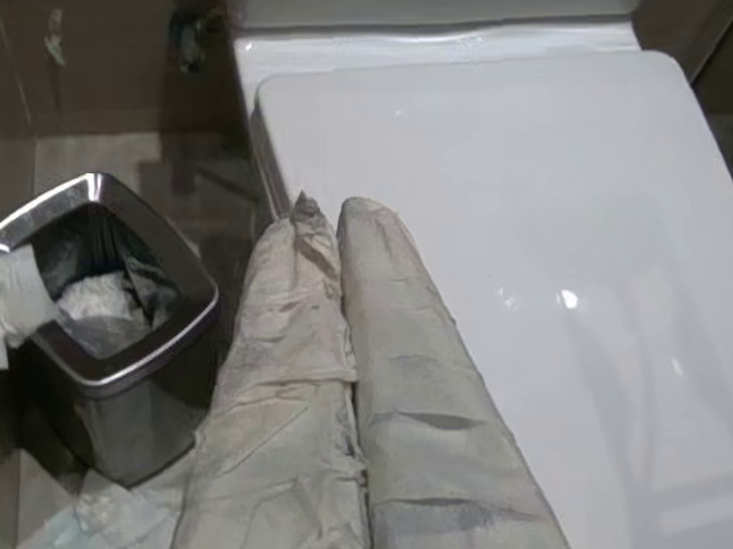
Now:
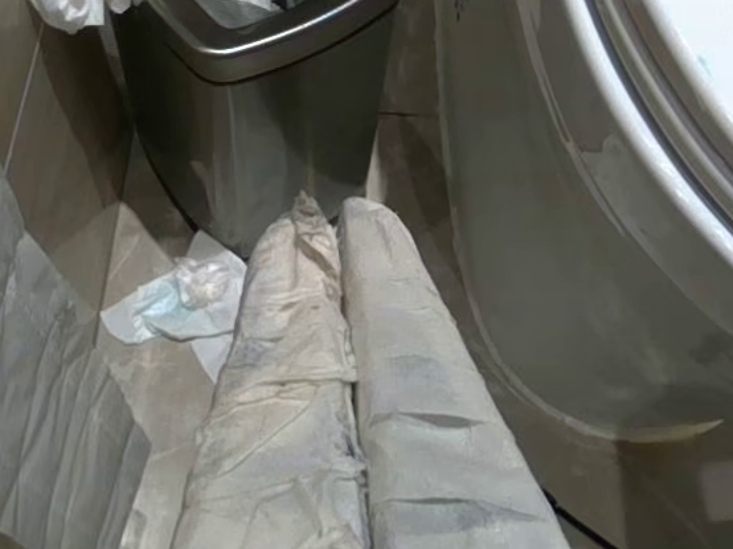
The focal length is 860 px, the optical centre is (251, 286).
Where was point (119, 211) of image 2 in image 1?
[21, 456]
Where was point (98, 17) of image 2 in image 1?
[2, 359]
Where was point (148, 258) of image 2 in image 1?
[51, 495]
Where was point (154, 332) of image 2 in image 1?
out of view
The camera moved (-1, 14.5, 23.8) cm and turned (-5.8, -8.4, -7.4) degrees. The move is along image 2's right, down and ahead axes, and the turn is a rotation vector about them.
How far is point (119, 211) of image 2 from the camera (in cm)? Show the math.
In image 1: (21, 456)
Lens distortion: small
Without the rotation = (21, 456) rotated by (5.8, 8.4, 7.4) degrees = (140, 342)
Parallax in y = 342 - 211 = 131 px
Pixels from centre = 342 - 286 = 56 px
Depth = (focal length * move down - pixels from centre * move ahead) / parallax = (860 * 14.5 - 56 * 23.8) / 131 = (12470 - 1332.8) / 131 = 11137.2 / 131 = 85.0 cm
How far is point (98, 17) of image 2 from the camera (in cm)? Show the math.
In image 1: (2, 359)
Lens distortion: small
Without the rotation = (2, 359) rotated by (5.8, 8.4, 7.4) degrees = (133, 247)
Parallax in y = 247 - 17 = 230 px
Pixels from centre = 247 - 286 = -39 px
Depth = (focal length * move down - pixels from centre * move ahead) / parallax = (860 * 14.5 - (-39) * 23.8) / 230 = (12470 - (-928.2)) / 230 = 13398.2 / 230 = 58.3 cm
